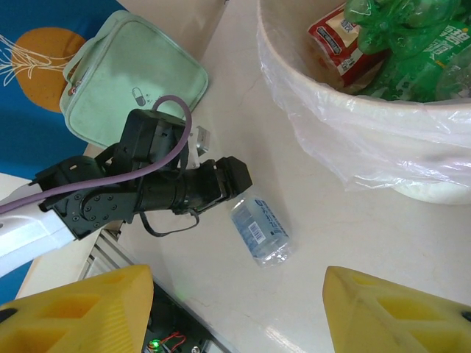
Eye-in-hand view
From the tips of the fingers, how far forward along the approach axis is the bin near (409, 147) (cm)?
about 9.2 cm
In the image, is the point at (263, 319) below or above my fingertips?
below
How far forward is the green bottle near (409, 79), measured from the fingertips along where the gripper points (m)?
about 0.153 m
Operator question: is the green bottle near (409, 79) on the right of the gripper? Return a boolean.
true
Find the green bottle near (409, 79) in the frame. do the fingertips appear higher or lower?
lower
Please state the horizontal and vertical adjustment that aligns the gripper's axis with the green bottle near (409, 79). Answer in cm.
right by 12.6 cm, then up by 4.2 cm
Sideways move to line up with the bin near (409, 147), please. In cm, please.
right by 10.2 cm
